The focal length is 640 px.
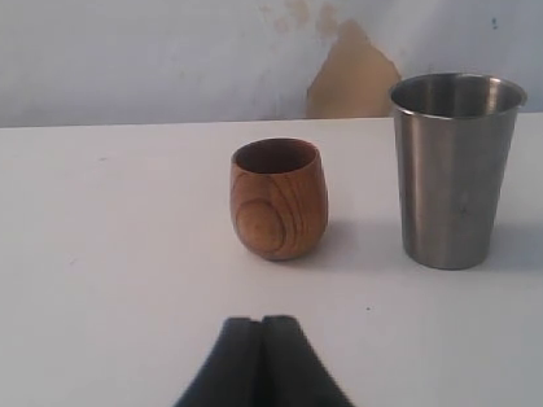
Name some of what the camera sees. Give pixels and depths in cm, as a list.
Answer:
- wooden cup [277, 198]: 43.0 cm
- steel tumbler [458, 173]: 40.1 cm

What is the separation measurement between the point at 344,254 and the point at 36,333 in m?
0.22

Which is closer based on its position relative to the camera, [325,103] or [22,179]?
[22,179]

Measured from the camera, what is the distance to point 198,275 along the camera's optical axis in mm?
459

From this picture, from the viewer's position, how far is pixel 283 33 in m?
0.71

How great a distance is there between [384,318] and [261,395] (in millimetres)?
321

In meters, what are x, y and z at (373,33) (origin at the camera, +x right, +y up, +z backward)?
(0.113, 0.189, -0.705)

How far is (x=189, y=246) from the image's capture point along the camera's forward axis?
49.5cm

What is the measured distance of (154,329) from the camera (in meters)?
0.41

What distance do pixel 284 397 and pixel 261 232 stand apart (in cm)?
35.5

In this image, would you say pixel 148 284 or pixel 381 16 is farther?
pixel 381 16

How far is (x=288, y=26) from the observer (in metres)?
0.71

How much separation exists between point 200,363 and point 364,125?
0.40 m

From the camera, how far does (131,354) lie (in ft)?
1.27

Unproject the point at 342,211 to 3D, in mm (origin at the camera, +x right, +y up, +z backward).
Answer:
(59, -7, -530)

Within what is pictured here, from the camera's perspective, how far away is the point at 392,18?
2.283 feet

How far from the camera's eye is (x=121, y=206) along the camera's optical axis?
0.56 meters

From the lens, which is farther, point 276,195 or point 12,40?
point 12,40
